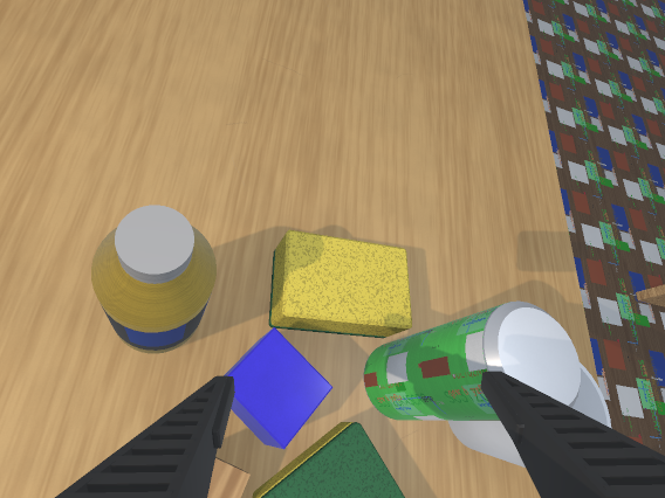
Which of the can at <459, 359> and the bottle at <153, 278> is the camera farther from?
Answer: the can
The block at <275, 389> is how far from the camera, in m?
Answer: 0.227 meters
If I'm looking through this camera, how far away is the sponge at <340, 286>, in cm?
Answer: 27.5 centimeters
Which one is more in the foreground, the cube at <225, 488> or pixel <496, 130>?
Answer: the cube at <225, 488>
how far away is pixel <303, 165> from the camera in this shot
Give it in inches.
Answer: 13.8 inches
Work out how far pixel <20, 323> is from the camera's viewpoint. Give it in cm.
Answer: 23.5 centimeters
